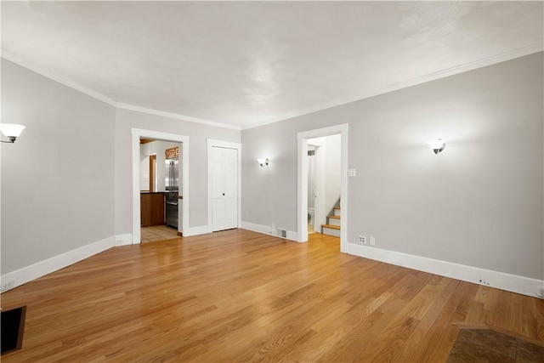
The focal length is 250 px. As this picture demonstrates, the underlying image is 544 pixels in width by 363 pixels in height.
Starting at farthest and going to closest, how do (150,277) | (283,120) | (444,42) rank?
(283,120)
(150,277)
(444,42)

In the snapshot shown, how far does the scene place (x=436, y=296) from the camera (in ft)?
9.05

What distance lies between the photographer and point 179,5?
2.07 metres

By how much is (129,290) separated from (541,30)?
16.8ft

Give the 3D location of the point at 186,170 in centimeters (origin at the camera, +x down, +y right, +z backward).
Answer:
(-25, -191, -559)

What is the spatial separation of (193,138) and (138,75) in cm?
235

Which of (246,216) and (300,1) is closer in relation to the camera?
(300,1)

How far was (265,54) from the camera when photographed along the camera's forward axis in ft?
9.43

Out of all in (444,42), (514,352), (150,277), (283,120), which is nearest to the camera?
(514,352)

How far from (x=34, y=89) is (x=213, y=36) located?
8.34 feet

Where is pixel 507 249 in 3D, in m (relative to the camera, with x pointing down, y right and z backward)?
(0.79, 2.73, -2.89)

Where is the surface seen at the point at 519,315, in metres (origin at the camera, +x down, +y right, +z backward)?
(1.27, 2.35, -2.37)

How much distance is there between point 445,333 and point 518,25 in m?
2.90

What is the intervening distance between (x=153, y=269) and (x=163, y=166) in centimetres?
550

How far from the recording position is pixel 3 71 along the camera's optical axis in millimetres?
2840

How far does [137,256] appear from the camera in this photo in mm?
4148

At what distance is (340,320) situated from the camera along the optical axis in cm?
227

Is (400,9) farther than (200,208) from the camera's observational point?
No

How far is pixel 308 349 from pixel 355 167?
9.97ft

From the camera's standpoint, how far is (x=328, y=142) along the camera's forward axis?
6.39m

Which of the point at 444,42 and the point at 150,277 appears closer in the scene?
the point at 444,42

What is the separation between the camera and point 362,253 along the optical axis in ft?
13.7

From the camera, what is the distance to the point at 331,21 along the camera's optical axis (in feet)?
7.52
